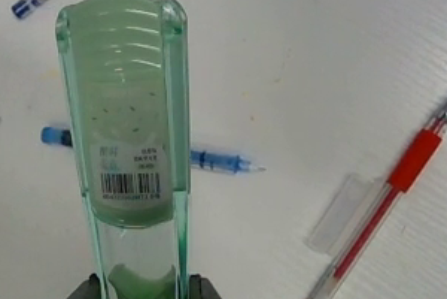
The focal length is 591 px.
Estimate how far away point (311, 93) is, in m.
0.28
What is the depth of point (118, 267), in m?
0.14
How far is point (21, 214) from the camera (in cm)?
33.5
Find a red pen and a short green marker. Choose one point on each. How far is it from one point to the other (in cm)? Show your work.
Red pen: pixel (382, 213), depth ≈ 27.3 cm
Short green marker: pixel (132, 151), depth ≈ 12.4 cm
Gap across the image ≈ 10.8 cm
Depth gap = 27.3 − 12.4 = 14.9 cm
Distance = √(gap across the image² + depth gap²) = √(10.8² + 14.9²) = 18.4 cm
